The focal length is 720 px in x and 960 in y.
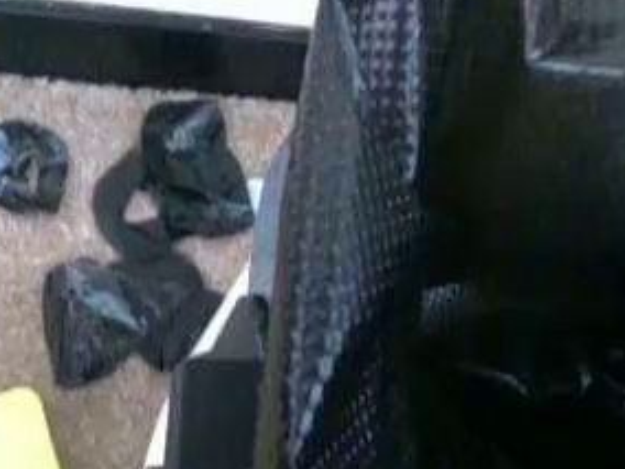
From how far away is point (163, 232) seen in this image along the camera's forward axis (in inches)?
18.56

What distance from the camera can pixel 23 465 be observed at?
1.166 ft

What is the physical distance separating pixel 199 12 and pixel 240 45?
0.114 feet

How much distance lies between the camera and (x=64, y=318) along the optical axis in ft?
1.367

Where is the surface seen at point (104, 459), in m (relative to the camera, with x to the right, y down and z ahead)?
(-0.121, 0.098, 0.397)

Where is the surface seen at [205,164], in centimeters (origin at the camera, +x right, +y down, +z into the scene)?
(-7.6, -3.7, 50.4)

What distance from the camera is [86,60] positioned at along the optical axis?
49.2cm

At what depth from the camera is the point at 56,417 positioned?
396 millimetres

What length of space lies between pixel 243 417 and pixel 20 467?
28.8 centimetres

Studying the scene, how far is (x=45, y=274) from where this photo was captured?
0.429m

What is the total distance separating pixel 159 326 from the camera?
1.451 feet

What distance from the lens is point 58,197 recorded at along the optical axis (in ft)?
1.489

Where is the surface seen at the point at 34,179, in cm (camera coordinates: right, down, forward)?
(-18.2, -2.8, 45.2)

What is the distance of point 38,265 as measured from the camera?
430 millimetres
